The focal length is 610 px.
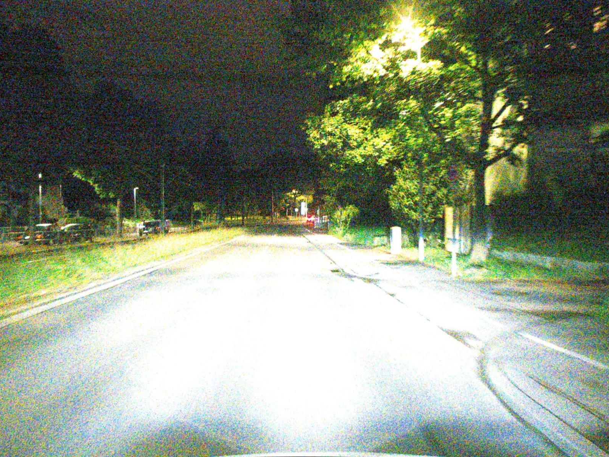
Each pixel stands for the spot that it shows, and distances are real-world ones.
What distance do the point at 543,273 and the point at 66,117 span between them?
94.5 feet

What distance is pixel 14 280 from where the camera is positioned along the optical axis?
12108mm

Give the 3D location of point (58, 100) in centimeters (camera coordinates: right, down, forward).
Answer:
(-1394, -691, 3478)

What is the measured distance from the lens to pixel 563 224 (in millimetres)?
17585

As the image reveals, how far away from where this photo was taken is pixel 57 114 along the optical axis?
1358 inches

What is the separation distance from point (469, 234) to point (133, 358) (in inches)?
721

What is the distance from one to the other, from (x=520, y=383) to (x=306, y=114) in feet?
83.1

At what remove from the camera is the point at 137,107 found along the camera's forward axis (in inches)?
2194

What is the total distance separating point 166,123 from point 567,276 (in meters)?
47.5

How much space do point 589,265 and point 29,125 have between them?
29088 millimetres

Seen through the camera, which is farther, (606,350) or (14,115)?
(14,115)

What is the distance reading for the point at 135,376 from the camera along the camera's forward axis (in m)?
6.05

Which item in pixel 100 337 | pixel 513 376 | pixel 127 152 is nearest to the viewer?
pixel 513 376

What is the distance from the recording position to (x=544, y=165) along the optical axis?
22.9 meters

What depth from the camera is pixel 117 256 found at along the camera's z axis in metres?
18.4

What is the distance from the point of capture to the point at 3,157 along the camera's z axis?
34814 millimetres

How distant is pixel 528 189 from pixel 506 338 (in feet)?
42.5

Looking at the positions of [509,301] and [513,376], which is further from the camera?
[509,301]

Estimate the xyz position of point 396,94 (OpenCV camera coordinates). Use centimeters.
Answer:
(223, -309, 1486)

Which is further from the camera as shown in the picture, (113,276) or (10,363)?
(113,276)

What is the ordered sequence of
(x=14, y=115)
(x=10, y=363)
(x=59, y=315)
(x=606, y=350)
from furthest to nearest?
(x=14, y=115) > (x=59, y=315) > (x=606, y=350) > (x=10, y=363)

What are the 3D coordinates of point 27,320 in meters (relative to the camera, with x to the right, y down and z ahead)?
(-4.25, 1.34, 9.43)

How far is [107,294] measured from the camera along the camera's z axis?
1271 cm
